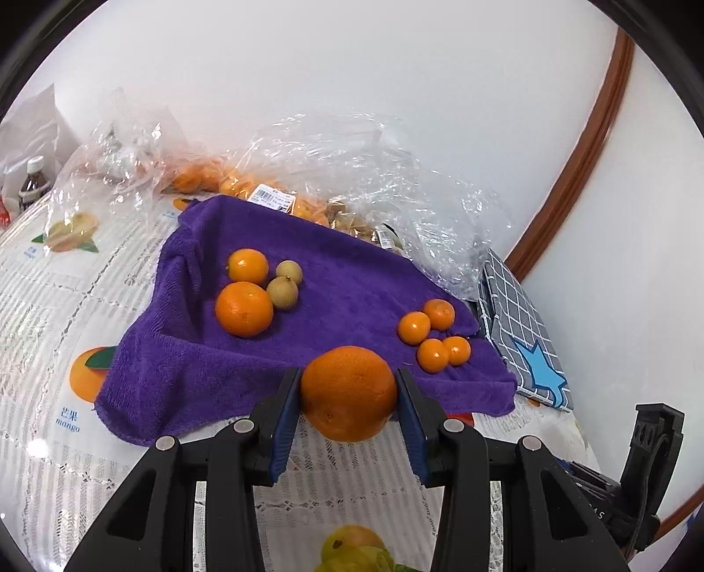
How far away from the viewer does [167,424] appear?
10.5cm

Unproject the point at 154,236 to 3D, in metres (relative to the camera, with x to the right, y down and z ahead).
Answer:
(-0.190, -0.066, 0.210)

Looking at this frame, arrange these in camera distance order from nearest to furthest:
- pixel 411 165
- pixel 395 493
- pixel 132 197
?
pixel 395 493
pixel 132 197
pixel 411 165

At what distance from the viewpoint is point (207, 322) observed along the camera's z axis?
0.565 ft

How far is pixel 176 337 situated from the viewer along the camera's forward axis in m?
0.125

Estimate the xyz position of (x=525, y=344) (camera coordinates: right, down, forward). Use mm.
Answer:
(314, 72, 405)

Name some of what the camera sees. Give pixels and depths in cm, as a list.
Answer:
- purple towel [352,280]: 31.6 cm

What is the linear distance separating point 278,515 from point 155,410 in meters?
0.081

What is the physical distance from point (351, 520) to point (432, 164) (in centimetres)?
55.4

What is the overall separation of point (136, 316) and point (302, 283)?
0.159 m

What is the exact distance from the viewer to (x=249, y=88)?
0.306 meters

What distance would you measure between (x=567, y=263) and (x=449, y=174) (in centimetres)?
40.2

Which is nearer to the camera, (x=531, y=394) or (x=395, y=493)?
(x=395, y=493)

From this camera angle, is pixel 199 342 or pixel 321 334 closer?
pixel 199 342

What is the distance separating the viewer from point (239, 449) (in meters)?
0.065

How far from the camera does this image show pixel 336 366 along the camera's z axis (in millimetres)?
106

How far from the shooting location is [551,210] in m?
0.551

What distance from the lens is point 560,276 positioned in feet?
1.801
